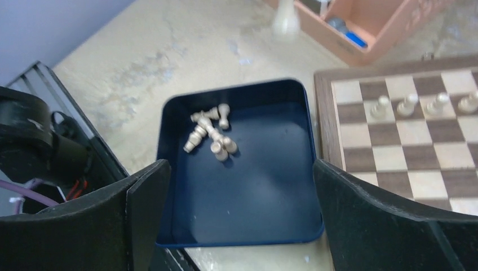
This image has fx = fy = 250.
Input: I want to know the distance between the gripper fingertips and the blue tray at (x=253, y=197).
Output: ~16.3 centimetres
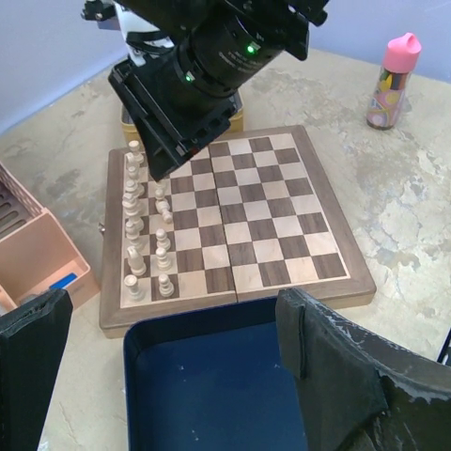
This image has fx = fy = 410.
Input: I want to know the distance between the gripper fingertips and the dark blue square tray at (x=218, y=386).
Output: ~26.5 centimetres
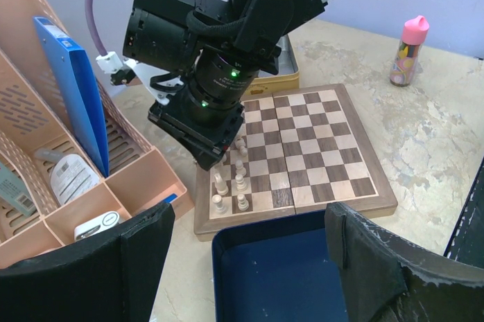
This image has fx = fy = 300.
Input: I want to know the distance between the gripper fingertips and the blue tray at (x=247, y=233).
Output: ~25.8 centimetres
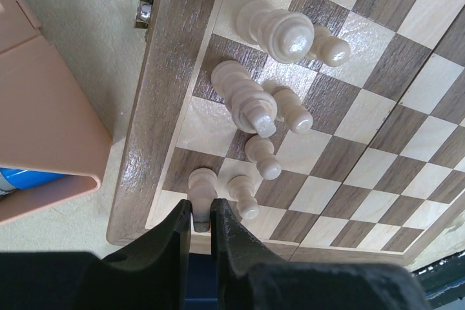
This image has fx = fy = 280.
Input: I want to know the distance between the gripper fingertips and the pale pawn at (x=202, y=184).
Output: ~1.2 centimetres
